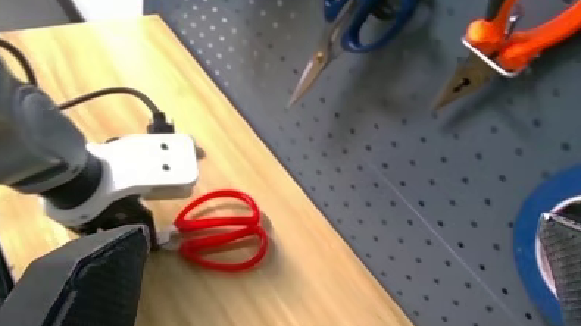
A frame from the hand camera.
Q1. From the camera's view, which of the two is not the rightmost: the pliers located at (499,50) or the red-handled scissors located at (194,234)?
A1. the red-handled scissors

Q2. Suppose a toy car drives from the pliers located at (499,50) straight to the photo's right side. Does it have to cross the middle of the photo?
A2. no

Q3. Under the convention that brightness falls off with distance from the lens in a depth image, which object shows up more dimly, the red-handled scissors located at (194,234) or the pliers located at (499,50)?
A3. the red-handled scissors

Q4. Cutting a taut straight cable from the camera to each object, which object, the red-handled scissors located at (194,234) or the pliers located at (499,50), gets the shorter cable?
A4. the pliers

